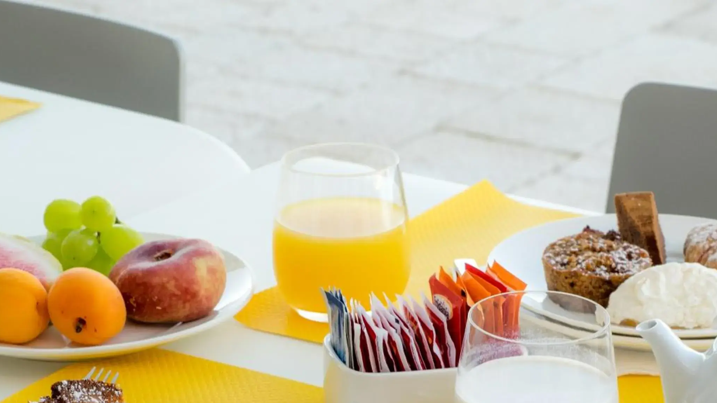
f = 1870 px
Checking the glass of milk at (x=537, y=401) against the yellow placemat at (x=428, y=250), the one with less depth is the glass of milk.
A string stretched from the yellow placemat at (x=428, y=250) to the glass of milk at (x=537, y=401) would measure 37.5 cm.
